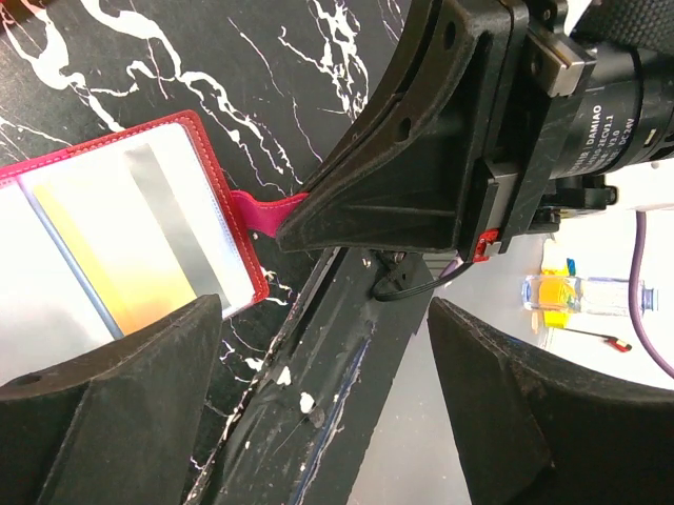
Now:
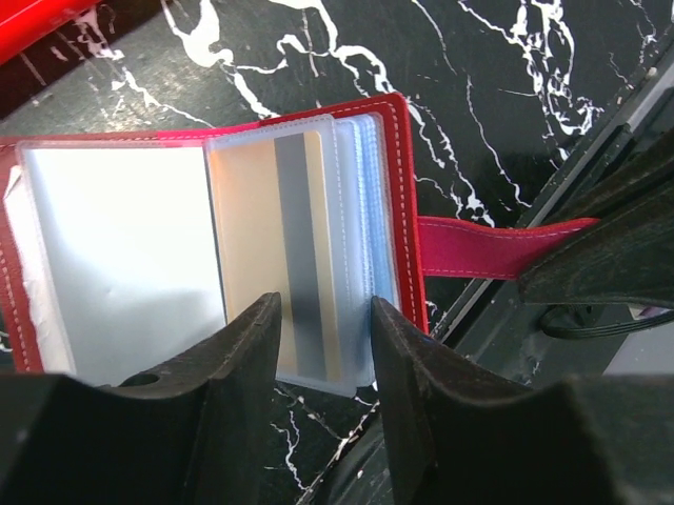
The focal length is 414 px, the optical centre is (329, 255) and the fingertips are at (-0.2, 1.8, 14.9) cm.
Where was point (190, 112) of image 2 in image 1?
[47, 132]
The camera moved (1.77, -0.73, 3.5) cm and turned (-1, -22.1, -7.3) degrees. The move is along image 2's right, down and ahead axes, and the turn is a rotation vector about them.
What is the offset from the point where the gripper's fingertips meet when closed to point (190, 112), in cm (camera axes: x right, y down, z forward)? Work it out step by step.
Same point in image 1: (47, 132)
Lens distortion: small
Without the rotation = (47, 132) rotated by (1, 22.1, 7.3) degrees = (253, 123)
Disparity in x = 253 - 190 = 63 px
Pixels from centre = 253 - 329 = -76 px
Depth = (focal length * move right - pixels from centre * move ahead) / disparity = (414 * 1.77 - (-76) * 3.5) / 63 = (732.78 - (-266)) / 63 = 998.78 / 63 = 15.9 cm
Right of the camera = (x - centre x) * depth / focal length = (190 - 329) * 15.9 / 414 = -5.3 cm
Down from the camera = (y - centre y) * depth / focal length = (112 - 255) * 15.9 / 414 = -5.5 cm
From the fingertips = (right, down, depth) - fingertips = (-5.3, -5.5, 15.9) - (-0.2, 1.8, 14.9) = (-5.1, -7.3, 1.0) cm
Is that point where the fingertips would close? no
